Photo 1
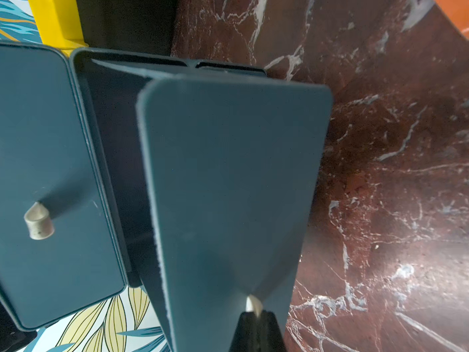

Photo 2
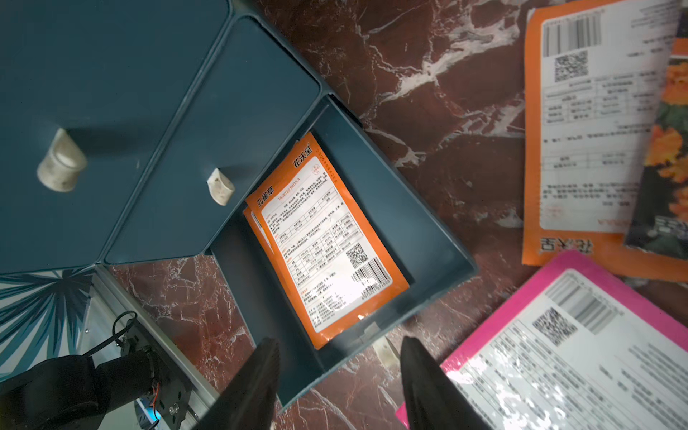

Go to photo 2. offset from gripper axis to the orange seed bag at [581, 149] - 0.159 m right and 0.051 m up
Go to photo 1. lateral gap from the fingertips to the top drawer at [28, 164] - 0.141 m left
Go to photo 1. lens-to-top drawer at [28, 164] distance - 0.138 m
